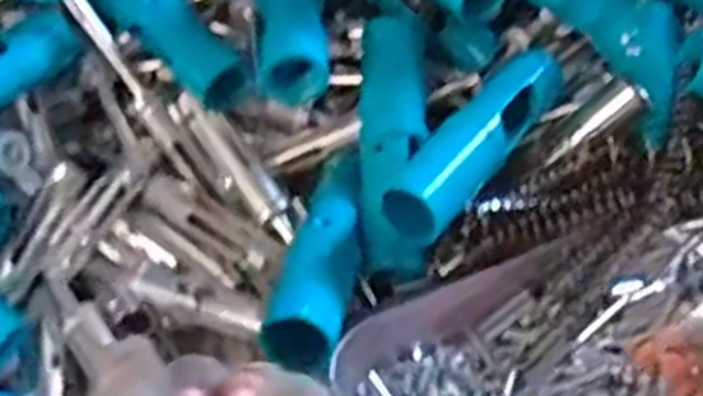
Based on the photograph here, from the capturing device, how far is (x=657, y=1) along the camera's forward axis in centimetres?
48.0

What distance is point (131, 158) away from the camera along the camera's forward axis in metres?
0.491

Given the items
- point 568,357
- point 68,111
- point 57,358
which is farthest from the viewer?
point 68,111

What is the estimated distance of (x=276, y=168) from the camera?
492 mm

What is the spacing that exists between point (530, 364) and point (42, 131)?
263 millimetres

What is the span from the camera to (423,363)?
0.428m

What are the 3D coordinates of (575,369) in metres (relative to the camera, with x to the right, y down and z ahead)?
(0.091, 0.070, 0.407)

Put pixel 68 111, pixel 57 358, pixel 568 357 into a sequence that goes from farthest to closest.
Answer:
pixel 68 111 → pixel 57 358 → pixel 568 357

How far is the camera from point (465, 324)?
43.7cm

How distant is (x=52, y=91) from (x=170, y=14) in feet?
0.248

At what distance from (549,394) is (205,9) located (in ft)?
0.839

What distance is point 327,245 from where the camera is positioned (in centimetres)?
42.7

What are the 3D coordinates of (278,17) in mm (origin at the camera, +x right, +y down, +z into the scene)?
(-32, -81, 462)

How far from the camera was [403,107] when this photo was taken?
458 millimetres

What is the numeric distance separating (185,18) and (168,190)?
8.1cm

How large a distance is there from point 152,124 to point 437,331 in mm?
169

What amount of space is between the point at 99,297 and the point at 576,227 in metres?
0.221

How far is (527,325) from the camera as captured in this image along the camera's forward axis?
43.0cm

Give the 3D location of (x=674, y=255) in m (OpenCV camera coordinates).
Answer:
(0.137, 0.025, 0.419)

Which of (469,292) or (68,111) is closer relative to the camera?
(469,292)

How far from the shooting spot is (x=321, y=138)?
487 millimetres

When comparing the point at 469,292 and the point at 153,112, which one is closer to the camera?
the point at 469,292

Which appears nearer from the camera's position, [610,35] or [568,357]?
[568,357]
